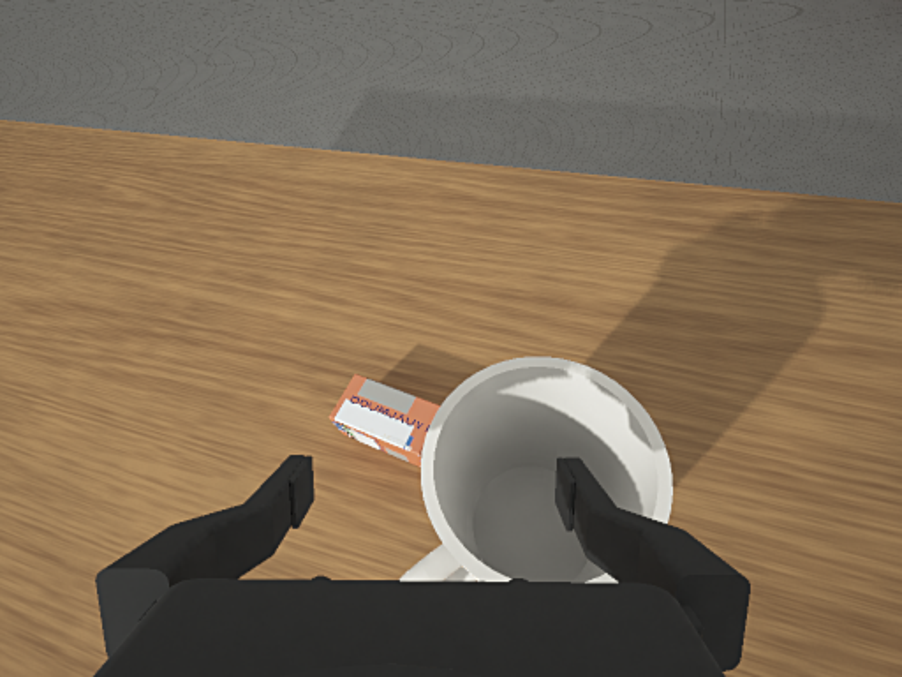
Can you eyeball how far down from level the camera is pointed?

~57 degrees

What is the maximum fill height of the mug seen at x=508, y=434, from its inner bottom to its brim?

~11.0 centimetres

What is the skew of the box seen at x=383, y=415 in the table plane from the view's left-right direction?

~24 degrees

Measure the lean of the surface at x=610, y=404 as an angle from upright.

~2 degrees

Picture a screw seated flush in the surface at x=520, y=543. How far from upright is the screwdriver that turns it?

~0 degrees

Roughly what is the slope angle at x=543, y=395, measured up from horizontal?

~88 degrees

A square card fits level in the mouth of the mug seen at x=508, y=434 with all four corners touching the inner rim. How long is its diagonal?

~7.6 centimetres

